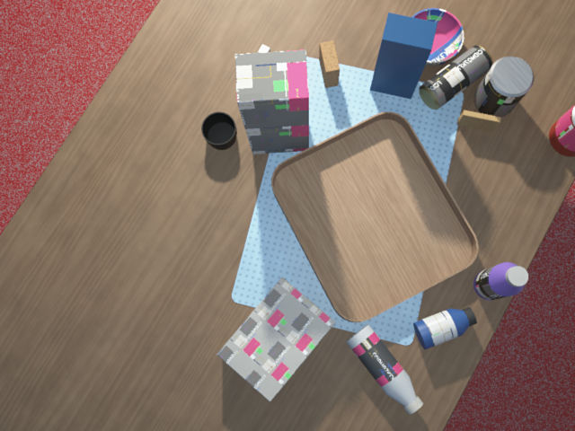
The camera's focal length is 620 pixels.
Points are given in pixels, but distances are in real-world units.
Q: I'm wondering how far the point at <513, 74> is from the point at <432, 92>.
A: about 5 inches
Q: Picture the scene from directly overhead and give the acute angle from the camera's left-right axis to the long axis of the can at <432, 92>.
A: about 37°
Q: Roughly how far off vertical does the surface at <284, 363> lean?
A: about 90°
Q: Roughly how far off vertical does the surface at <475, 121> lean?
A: about 2°
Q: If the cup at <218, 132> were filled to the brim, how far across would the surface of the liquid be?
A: about 2 inches
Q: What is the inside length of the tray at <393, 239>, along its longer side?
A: about 12 inches
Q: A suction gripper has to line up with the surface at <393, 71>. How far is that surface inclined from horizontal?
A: about 90°
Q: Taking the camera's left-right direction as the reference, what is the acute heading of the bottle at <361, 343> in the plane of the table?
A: about 53°
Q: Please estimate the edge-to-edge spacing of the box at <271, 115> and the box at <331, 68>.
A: about 2 inches
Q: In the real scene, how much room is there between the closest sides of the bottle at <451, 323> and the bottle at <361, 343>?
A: about 2 inches
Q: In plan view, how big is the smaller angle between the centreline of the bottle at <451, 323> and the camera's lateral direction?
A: about 21°
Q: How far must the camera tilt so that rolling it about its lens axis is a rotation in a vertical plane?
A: about 79°
